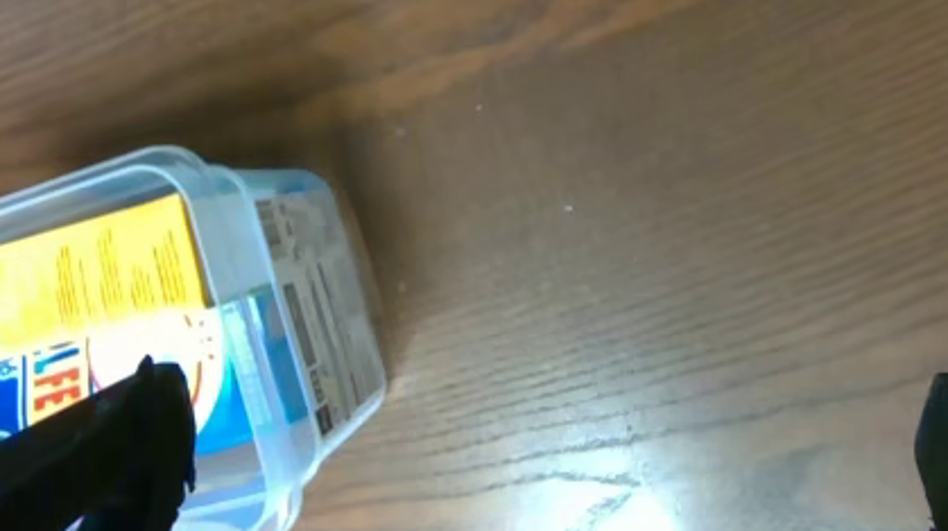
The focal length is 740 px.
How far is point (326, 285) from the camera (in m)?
0.293
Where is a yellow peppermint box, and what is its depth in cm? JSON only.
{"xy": [21, 297], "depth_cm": 25.5}
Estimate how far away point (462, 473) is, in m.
0.317
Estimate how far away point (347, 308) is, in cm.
30.4
